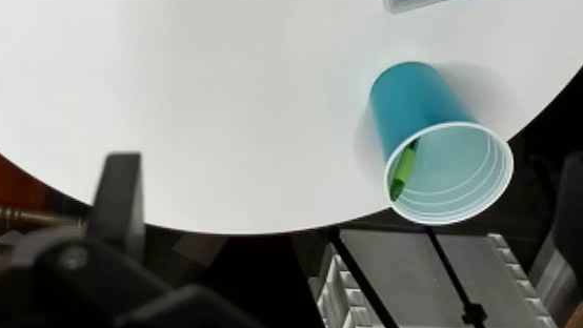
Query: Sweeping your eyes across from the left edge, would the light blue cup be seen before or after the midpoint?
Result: After
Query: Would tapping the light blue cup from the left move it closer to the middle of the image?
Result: No
